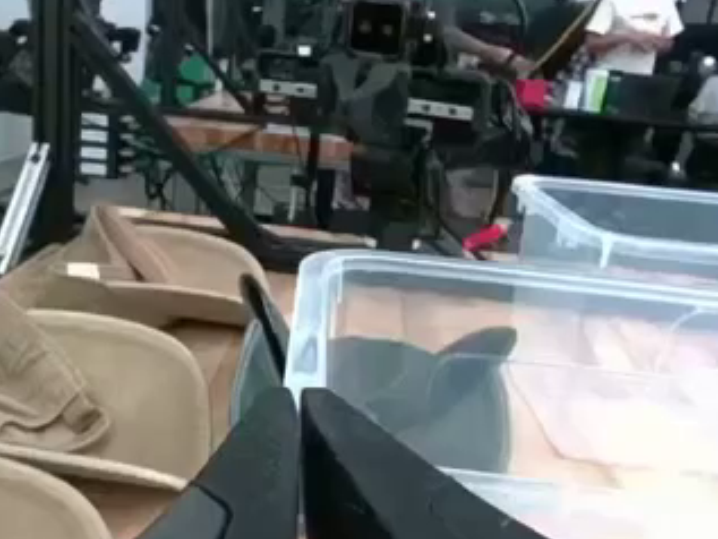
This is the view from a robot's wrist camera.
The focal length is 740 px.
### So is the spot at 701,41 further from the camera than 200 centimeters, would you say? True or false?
True

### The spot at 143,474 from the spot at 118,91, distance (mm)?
Approx. 468 millimeters

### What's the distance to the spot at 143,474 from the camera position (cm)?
Approx. 36.3 centimeters

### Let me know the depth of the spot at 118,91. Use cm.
Approx. 71.4 centimeters

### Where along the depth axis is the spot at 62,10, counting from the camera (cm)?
Approx. 69.3 centimeters

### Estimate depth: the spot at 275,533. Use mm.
Approx. 64 millimeters

